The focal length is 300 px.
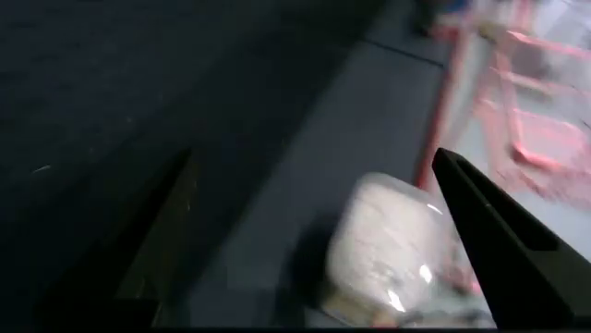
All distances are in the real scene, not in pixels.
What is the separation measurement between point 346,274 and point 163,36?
0.301 meters

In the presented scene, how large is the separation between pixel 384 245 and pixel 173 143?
242 millimetres

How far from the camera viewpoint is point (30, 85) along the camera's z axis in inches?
8.53

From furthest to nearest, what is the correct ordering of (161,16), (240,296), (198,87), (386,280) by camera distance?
(198,87) → (161,16) → (240,296) → (386,280)

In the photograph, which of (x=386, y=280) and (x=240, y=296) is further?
(x=240, y=296)

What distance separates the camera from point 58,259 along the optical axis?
9.49 inches

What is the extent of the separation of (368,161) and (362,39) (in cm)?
27.0

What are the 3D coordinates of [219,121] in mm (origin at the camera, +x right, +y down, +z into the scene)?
(-88, -56, 344)

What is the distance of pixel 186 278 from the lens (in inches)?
9.55

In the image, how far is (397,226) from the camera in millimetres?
197

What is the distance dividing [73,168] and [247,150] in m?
0.156

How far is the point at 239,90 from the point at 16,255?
10.58 inches

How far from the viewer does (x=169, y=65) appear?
33.6 cm

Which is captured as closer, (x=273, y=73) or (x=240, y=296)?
(x=240, y=296)

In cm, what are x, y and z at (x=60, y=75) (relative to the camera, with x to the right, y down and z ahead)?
(-18.5, -7.4, 23.4)

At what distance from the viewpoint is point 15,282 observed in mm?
227

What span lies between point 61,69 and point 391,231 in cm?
27.4

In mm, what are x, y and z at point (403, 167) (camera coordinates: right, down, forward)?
(110, -3, 315)

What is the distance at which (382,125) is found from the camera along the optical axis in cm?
35.6

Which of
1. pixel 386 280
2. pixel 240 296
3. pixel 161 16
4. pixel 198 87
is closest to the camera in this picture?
pixel 386 280

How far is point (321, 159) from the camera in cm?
31.8

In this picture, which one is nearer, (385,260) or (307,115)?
(385,260)

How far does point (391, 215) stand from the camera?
0.659 feet
